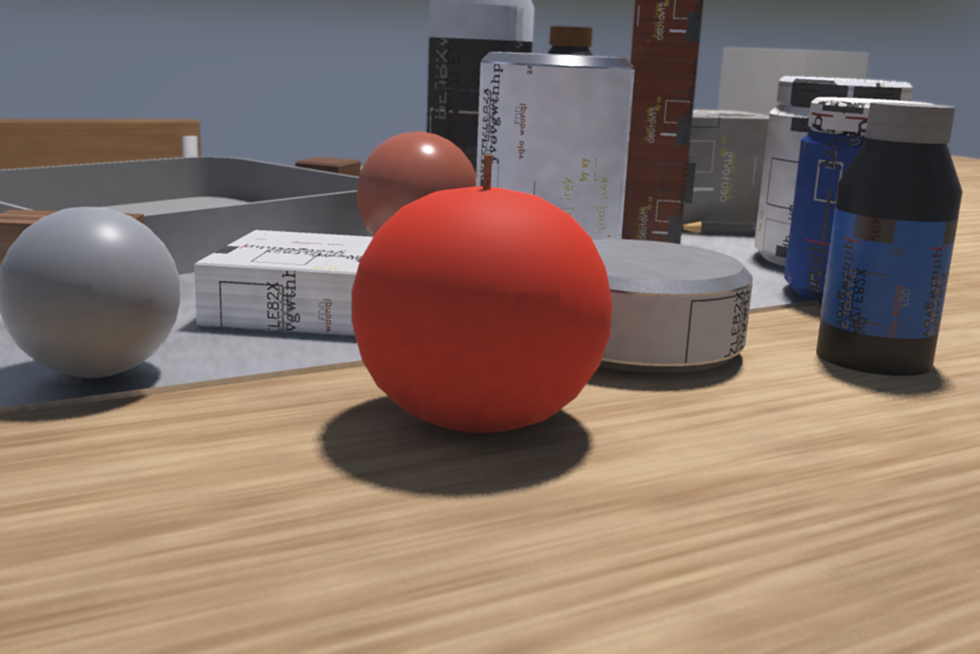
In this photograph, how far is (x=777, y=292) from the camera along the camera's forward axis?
503 millimetres

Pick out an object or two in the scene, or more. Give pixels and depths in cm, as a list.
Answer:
- box (280, 283): 39.3 cm
- can (674, 306): 35.7 cm

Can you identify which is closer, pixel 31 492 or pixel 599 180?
pixel 31 492

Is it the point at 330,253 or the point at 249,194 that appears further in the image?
the point at 249,194

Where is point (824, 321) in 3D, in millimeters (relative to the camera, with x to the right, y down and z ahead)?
(134, -2, 400)

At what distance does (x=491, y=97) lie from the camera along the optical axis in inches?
18.48

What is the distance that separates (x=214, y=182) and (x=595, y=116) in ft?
1.112

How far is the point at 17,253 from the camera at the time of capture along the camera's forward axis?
312mm

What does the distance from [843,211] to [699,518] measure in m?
0.176

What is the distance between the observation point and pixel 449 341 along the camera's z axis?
272 mm

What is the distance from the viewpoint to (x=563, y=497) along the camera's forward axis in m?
0.268

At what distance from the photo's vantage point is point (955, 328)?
0.457 metres

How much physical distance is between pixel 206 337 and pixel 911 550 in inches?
10.27

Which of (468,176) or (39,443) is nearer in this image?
(39,443)

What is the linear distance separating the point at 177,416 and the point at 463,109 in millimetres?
327

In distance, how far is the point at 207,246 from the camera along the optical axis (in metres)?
0.494

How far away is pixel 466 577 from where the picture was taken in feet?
0.741

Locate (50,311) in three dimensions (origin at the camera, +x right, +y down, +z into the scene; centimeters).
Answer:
(-13.5, -0.5, 30.6)
